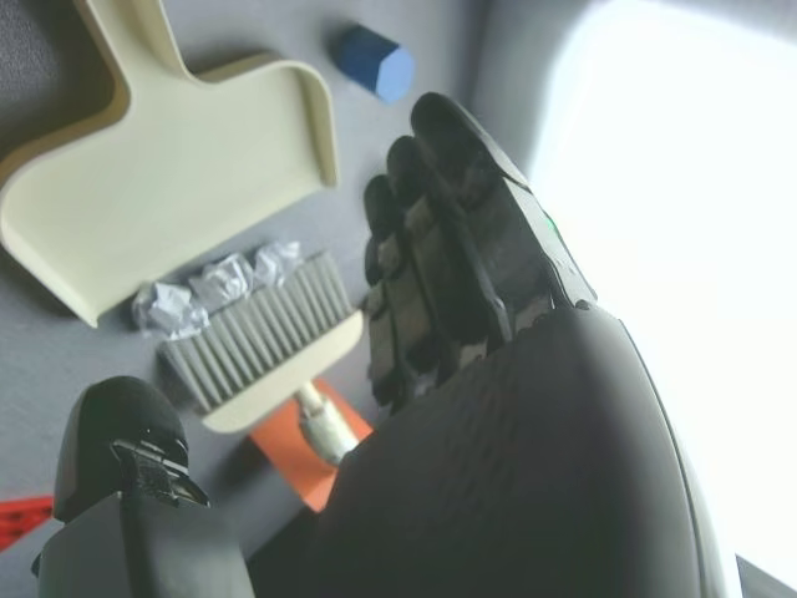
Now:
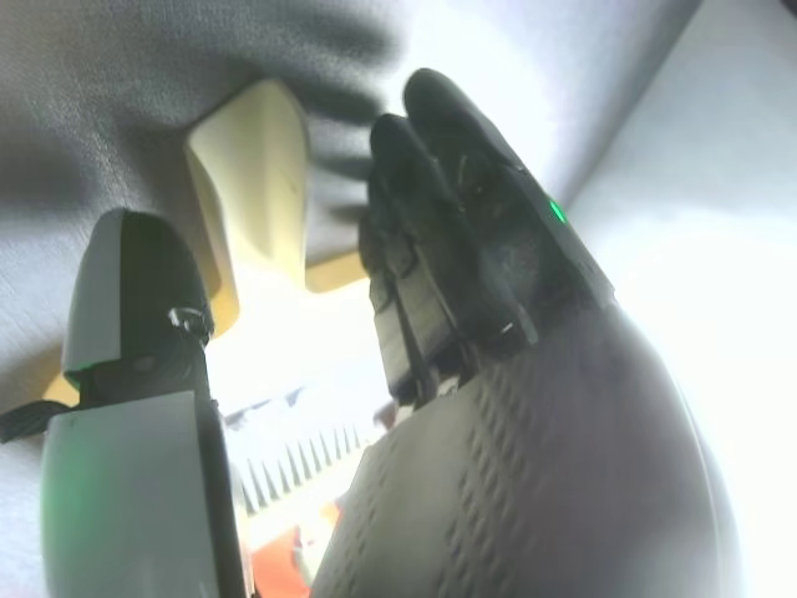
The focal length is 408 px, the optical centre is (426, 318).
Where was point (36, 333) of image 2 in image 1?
out of view
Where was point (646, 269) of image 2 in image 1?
[561, 70]
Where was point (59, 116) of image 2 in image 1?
out of view
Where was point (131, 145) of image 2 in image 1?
out of view
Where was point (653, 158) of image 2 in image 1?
out of view
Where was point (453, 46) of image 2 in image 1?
out of view
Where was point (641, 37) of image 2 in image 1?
out of view
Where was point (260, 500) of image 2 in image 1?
[252, 369]
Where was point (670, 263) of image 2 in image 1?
[578, 53]
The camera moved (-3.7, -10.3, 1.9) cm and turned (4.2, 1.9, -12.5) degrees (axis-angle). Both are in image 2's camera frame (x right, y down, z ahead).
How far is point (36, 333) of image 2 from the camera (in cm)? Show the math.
In image 1: out of view, so can't triangulate
Estimated depth ≈ 12.6 cm
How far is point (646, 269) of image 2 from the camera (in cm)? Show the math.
In image 1: (561, 70)
Lens distortion: small
Corrected for the turn = (561, 70) rotated by (-4.2, -1.9, 12.5) degrees = (586, 143)
Parallax in y = 143 - 269 = -126 px
Pixels from centre = 143 - 318 = -175 px
Depth = (focal length × move down - pixels from centre × move ahead) / parallax = (408 × (-10.3) - (-175) × 1.9) / (-126) = (-4202.4 - (-332.5)) / (-126) = -3869.9 / (-126) = 30.7 cm
